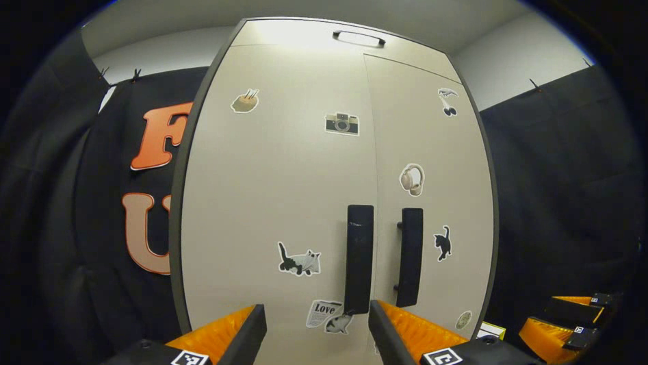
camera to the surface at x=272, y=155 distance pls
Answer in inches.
10.4
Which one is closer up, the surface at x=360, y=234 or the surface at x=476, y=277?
surface at x=360, y=234
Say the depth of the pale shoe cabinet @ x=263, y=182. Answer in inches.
10.0
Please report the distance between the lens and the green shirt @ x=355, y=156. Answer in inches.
green shirt not found
